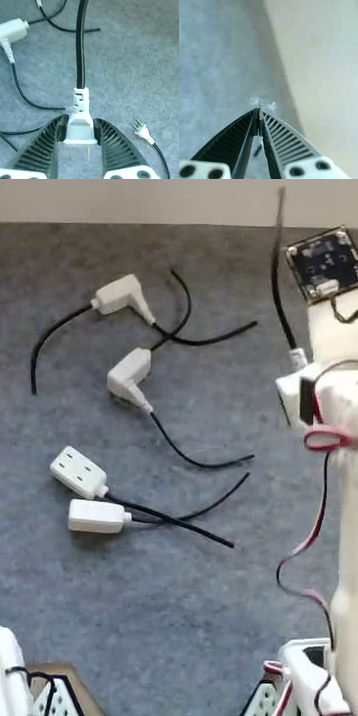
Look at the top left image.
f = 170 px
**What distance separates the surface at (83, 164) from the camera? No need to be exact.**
Approximately 11 inches.

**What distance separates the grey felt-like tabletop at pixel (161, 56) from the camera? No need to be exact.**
Approximately 14 inches.

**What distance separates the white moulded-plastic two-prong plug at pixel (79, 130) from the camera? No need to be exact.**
Approximately 5 inches.

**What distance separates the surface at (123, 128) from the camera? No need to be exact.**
Approximately 12 inches.

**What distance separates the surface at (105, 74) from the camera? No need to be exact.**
Approximately 12 inches.

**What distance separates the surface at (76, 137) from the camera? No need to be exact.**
Approximately 5 inches.

